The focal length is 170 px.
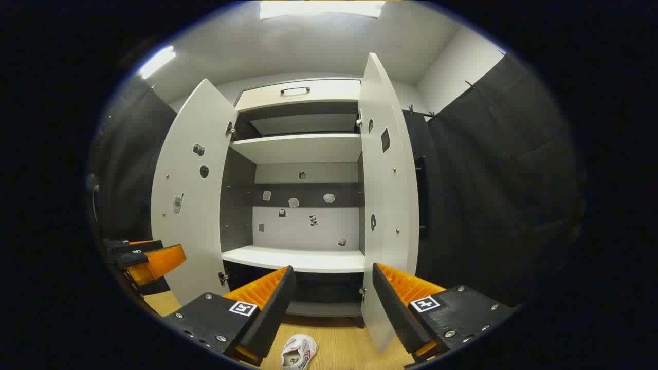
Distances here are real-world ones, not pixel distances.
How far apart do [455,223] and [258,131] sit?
122.7cm

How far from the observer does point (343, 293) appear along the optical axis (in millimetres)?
506

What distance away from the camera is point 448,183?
846 mm

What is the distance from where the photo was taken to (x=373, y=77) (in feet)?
0.906

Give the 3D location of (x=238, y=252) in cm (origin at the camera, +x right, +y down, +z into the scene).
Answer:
(-34.2, 26.8, 50.3)

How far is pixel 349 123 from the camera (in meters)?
0.680

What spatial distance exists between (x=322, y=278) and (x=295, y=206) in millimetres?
386

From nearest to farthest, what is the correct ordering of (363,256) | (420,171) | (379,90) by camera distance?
(379,90) → (363,256) → (420,171)

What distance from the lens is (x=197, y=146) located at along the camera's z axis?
1.083ft

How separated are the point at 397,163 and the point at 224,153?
537mm

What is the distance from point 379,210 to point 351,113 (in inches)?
19.61

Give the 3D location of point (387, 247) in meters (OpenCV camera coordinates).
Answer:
(0.095, 0.109, 0.244)

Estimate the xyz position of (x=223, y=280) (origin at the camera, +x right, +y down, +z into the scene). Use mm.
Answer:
(-362, 355, 385)

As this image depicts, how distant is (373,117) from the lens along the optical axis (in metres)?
0.329

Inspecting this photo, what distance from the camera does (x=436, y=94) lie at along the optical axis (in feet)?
4.577

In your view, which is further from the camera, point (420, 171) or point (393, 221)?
point (420, 171)

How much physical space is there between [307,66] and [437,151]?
2067 millimetres

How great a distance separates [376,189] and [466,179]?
2.544 feet

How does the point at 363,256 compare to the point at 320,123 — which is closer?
the point at 363,256

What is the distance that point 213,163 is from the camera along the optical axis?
0.414 m

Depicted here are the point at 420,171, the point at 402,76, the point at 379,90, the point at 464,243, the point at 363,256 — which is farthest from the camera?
the point at 402,76

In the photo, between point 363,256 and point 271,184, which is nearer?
point 363,256

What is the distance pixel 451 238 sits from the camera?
738mm
